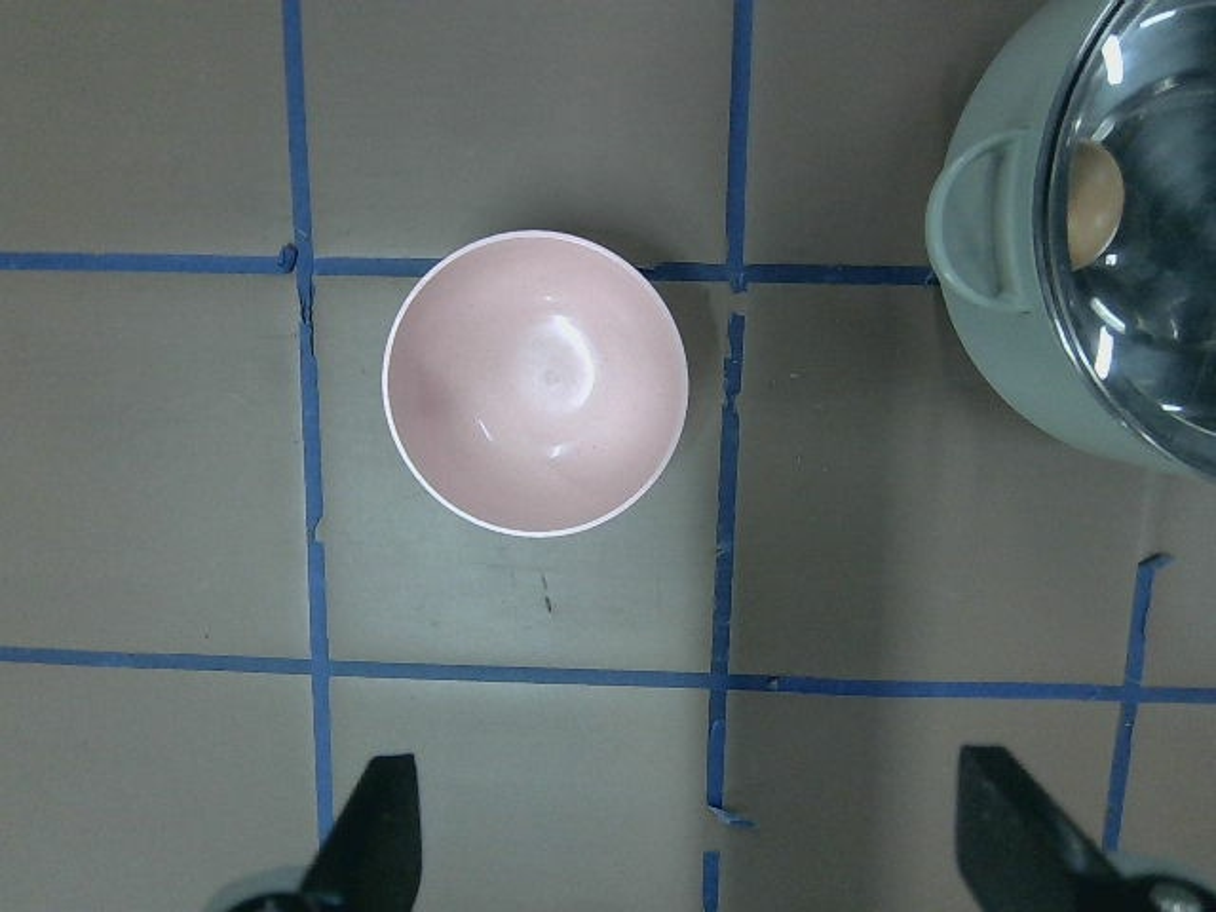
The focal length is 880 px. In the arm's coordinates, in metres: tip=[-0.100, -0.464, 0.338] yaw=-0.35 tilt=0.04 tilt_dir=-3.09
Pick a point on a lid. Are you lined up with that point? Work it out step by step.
Lid: pixel (1129, 217)
Spot straight below the gripper: (661, 481)
Error right in the image ≈ 0.228 m
Error up in the image ≈ 0.133 m
Image right, in the arm's axes = (cos(yaw), sin(yaw)) = (cos(-0.35), sin(-0.35)) = (0.939, -0.343)
Image up, in the arm's axes = (-sin(yaw), cos(yaw)) = (0.343, 0.939)
Move = error right * image right + error up * image up = 0.228 * (0.939, -0.343) + 0.133 * (0.343, 0.939) = (0.260, 0.047) m
New position = tip + move = (-0.100, -0.464) + (0.260, 0.047) = (0.160, -0.417) m
Distance to move = sqrt(0.260^2 + 0.047^2) = 0.264 m
Lined up (within 0.02 m)? 0.264 >= 0.02, so no
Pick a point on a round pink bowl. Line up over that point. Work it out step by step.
Round pink bowl: pixel (534, 380)
Spot straight below the gripper: (661, 481)
Error right in the image ≈ -0.070 m
Error up in the image ≈ 0.060 m
Image right, in the arm's axes = (cos(yaw), sin(yaw)) = (cos(-0.35), sin(-0.35)) = (0.939, -0.343)
Image up, in the arm's axes = (-sin(yaw), cos(yaw)) = (0.343, 0.939)
Move = error right * image right + error up * image up = -0.070 * (0.939, -0.343) + 0.060 * (0.343, 0.939) = (-0.045, 0.080) m
New position = tip + move = (-0.100, -0.464) + (-0.045, 0.080) = (-0.145, -0.384) m
Distance to move = sqrt((-0.045)^2 + 0.080^2) = 0.092 m
Already lined up (within 0.02 m)? 0.092 >= 0.02, so no
